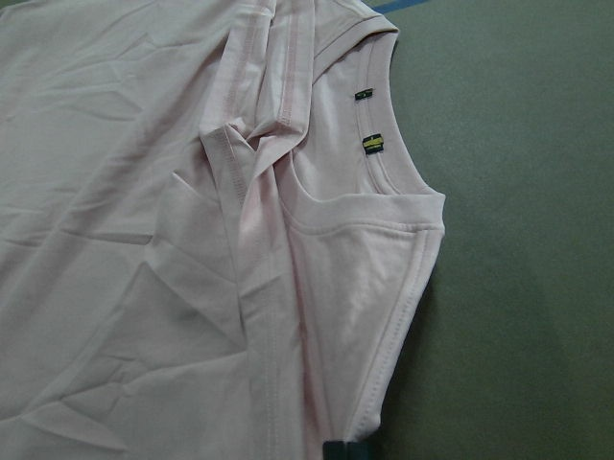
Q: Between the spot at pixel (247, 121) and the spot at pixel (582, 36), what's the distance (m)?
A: approximately 0.227 meters
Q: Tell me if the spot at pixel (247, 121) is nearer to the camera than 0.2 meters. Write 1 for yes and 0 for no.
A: 0
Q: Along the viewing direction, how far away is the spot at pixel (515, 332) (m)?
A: approximately 0.218 meters
